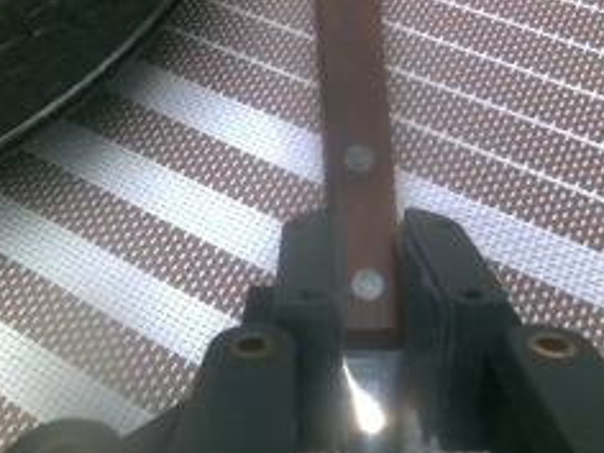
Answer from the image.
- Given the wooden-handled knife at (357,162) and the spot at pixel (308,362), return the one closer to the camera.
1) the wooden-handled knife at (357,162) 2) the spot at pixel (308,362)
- 2)
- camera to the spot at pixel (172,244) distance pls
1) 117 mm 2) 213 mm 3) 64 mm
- 1)
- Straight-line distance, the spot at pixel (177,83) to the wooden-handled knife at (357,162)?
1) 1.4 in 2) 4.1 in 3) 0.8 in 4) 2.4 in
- 4)
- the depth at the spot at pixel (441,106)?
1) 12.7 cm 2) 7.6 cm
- 1)
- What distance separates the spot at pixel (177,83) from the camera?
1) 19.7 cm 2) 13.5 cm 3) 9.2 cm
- 2)
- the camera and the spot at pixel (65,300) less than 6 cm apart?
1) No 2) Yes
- 1)
